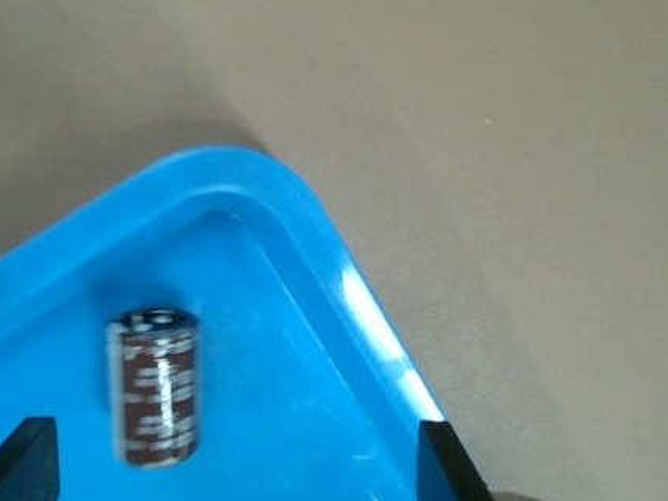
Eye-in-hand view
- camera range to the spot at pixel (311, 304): 8in.
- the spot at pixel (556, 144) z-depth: 9in.
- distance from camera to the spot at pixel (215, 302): 9in.
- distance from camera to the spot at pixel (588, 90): 9in.
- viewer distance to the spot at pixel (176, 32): 8in.
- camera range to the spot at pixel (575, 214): 10in.
